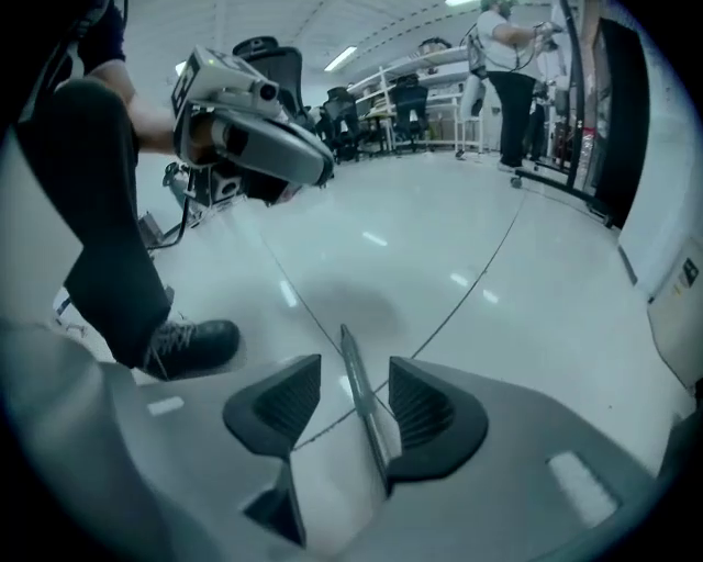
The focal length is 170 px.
**Question:** Estimate how far the point at pixel (x=346, y=347) lies from the surface at (x=401, y=390) in the physical scene. Roughly is fine.
**Answer:** about 13 centimeters

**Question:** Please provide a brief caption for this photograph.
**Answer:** A gripper holds a slender, pointed object above a glossy, pale floor in a workshop-like room.

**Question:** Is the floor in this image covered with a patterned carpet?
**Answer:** No, it is smooth and glossy.

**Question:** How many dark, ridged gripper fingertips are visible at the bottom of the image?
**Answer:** There are two dark, ridged gripper fingertips.

**Question:** The surface at (x=392, y=265) is how far from the surface at (x=419, y=417)? Roughly is fine.
**Answer:** about 28 centimeters

**Question:** which is nearer, the surface at (x=248, y=269) or the surface at (x=447, y=134)
**Answer:** the surface at (x=248, y=269)

**Question:** What's the distance from my viewpoint to the point at pixel (x=346, y=347)? Roughly is fine.
**Answer:** about 21 centimeters

